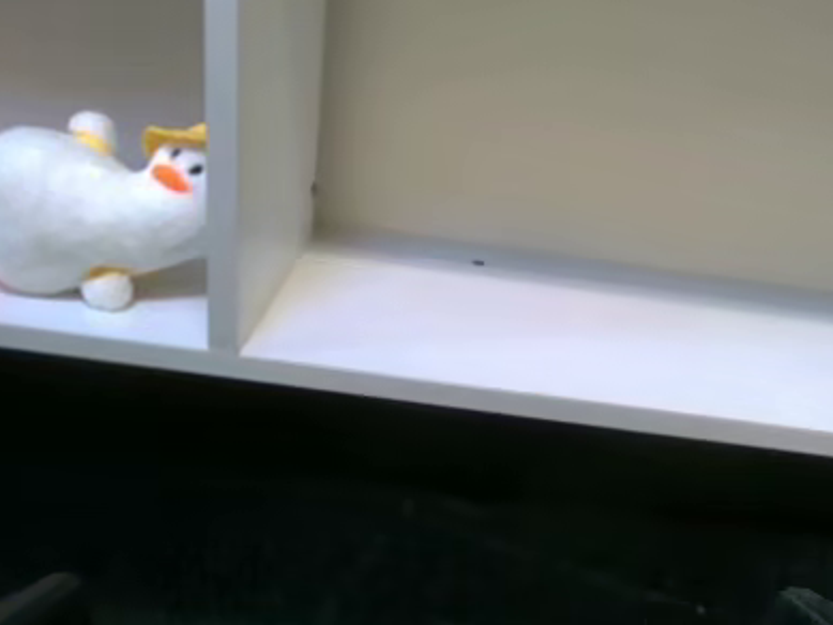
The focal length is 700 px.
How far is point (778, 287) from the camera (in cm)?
49.5
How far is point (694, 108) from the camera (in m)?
0.441
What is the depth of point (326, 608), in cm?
30.2
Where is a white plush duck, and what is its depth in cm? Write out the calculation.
Location: (82, 223)
Edges: (22, 289), (40, 129)
Apparent span = √((40 - 22)² + (289 - 129)²) = 161 px
True span ≈ 7.3 cm
Depth = focal length · true span / apparent span = 700 · 7.3 / 161 = 31.7 cm
